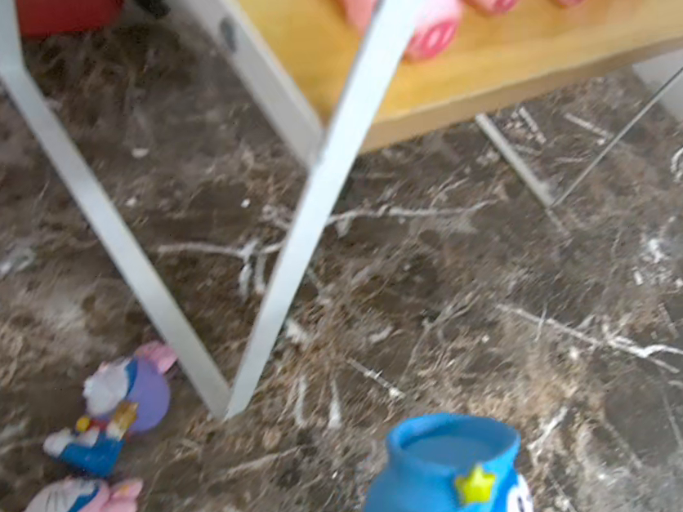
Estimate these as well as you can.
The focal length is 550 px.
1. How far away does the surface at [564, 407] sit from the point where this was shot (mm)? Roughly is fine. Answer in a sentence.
The distance between the lens and the surface at [564, 407] is 311 millimeters.
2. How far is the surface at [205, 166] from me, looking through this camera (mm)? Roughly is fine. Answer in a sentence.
The z-distance from the camera to the surface at [205, 166] is 327 millimeters.
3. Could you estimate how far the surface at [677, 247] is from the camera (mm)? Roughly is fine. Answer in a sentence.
From the lens, the surface at [677, 247] is about 442 millimeters away.
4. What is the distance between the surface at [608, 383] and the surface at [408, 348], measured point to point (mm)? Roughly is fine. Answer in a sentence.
The actual distance between the surface at [608, 383] and the surface at [408, 348] is close to 145 millimeters.
